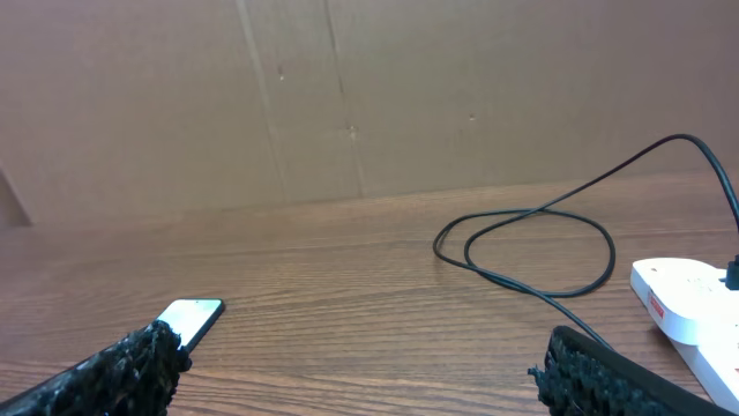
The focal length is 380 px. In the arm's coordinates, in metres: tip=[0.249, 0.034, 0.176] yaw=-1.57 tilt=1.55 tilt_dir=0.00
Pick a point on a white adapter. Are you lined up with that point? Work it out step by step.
White adapter: at (691, 304)
Where the gripper would land if lowered straight down: below the image
Error right in the image ≈ 0.203 m
Error up in the image ≈ 0.133 m
Image right, in the arm's axes = (cos(yaw), sin(yaw)) = (cos(-1.57), sin(-1.57)) = (0.001, -1.000)
Image up, in the arm's axes = (-sin(yaw), cos(yaw)) = (1.000, 0.001)
Move = error right × image right + error up × image up = 0.203 × (0.001, -1.000) + 0.133 × (1.000, 0.001) = (0.133, -0.203) m
Target = tip + move = (0.249, 0.034) + (0.133, -0.203) = (0.382, -0.169) m
Length of the move = √(0.133² + (-0.203)²) = 0.243 m
Lined up (within 0.02 m)? 0.243 ≥ 0.02, so no
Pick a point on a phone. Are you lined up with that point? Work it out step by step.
Phone: at (191, 316)
Where the gripper would land if lowered straight down: below the image
Error right in the image ≈ -0.238 m
Error up in the image ≈ 0.259 m
Image right, in the arm's axes = (cos(yaw), sin(yaw)) = (cos(-1.57), sin(-1.57)) = (0.001, -1.000)
Image up, in the arm's axes = (-sin(yaw), cos(yaw)) = (1.000, 0.001)
Move = error right × image right + error up × image up = -0.238 × (0.001, -1.000) + 0.259 × (1.000, 0.001) = (0.259, 0.238) m
Target = tip + move = (0.249, 0.034) + (0.259, 0.238) = (0.508, 0.272) m
Length of the move = √(0.259² + 0.238²) = 0.352 m
Lined up (within 0.02 m)? 0.352 ≥ 0.02, so no
